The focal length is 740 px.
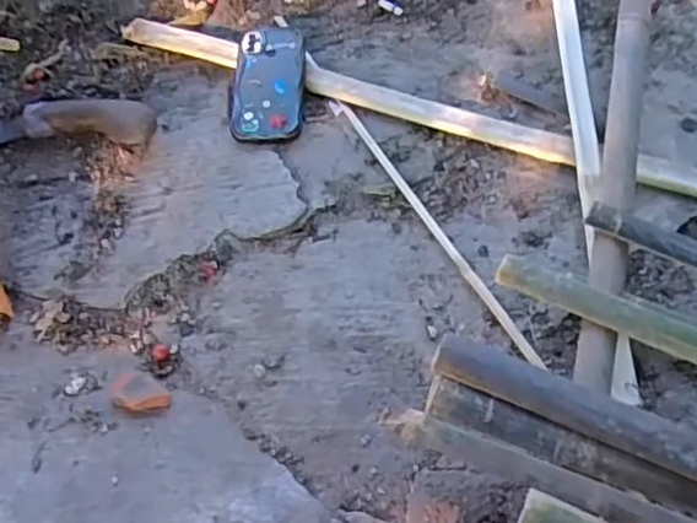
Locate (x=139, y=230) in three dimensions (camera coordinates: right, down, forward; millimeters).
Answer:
(-223, -33, 787)

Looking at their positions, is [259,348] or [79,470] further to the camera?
[259,348]

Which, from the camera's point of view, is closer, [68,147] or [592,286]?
[592,286]

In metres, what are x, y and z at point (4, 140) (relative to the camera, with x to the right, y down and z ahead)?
(-0.403, -0.142, 0.866)

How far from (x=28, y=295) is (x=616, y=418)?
563 mm

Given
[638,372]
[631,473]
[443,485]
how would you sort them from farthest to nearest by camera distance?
[638,372] → [443,485] → [631,473]

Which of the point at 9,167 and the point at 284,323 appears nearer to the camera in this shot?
the point at 284,323

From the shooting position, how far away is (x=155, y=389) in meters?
0.681

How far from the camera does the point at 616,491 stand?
1.755 ft

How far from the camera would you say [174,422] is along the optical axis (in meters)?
0.659

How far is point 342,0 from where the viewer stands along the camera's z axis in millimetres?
1000

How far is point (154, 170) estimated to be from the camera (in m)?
0.840

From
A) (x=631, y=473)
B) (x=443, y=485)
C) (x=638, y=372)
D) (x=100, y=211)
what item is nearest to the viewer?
(x=631, y=473)

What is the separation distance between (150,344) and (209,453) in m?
0.136

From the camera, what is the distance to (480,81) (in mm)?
900

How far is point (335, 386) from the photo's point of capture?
0.677m

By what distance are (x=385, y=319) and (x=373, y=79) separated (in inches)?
13.50

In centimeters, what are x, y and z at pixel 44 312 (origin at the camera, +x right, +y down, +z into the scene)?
(-30.0, 5.0, 73.0)

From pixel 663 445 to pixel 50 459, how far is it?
0.493 m

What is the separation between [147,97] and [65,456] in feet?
1.529

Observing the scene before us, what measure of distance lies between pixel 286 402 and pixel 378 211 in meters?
0.240

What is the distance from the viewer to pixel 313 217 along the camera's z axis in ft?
2.596

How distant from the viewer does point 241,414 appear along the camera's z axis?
26.26 inches
